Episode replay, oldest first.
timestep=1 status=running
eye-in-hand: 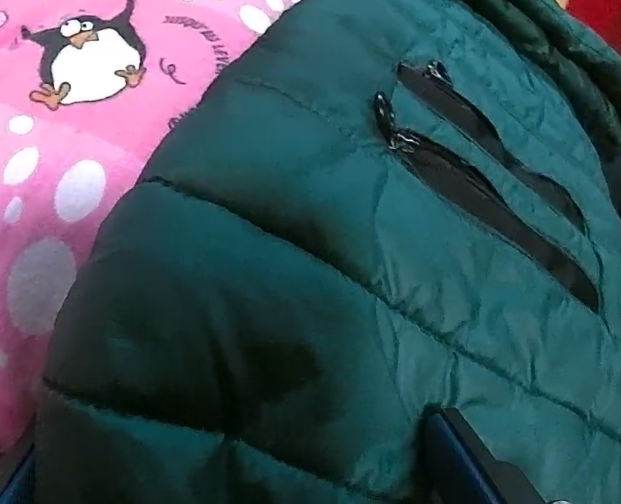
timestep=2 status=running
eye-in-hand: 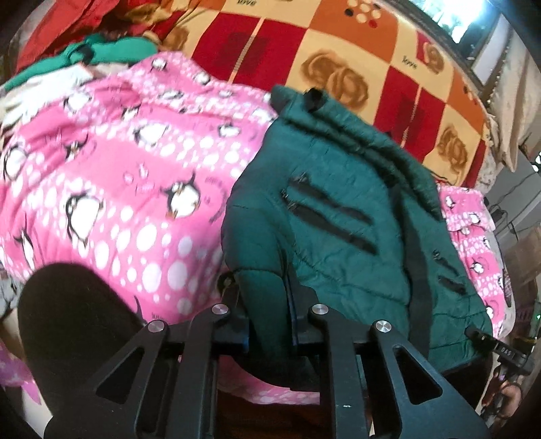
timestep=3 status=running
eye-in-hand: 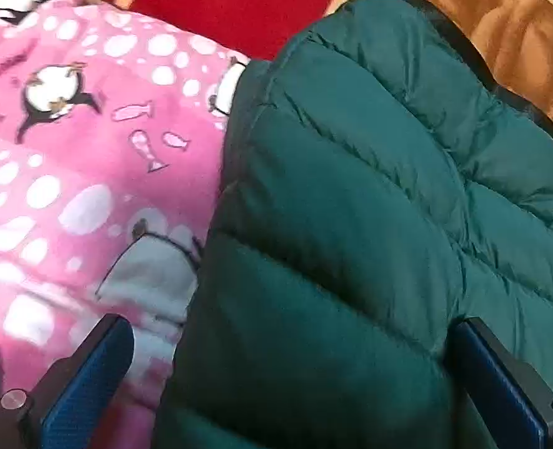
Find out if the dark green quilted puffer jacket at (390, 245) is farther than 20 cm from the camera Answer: No.
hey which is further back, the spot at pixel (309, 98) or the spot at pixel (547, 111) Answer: The spot at pixel (547, 111).
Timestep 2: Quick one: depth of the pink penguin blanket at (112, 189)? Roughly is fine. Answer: Around 17 cm.
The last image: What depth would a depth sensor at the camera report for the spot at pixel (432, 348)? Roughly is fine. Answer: Around 10 cm.
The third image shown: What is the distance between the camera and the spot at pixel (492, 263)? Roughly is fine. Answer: Around 12 cm.
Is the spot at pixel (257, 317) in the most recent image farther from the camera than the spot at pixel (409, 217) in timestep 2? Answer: No.
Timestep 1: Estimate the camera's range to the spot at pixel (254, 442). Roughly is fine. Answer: Around 8 cm.
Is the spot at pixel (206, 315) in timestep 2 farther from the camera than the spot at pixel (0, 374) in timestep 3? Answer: No.
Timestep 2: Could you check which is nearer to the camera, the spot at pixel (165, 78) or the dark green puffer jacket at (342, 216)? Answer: The dark green puffer jacket at (342, 216).
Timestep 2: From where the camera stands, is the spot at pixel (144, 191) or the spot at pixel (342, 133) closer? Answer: The spot at pixel (144, 191).
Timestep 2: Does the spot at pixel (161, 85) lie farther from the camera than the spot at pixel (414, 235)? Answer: Yes.
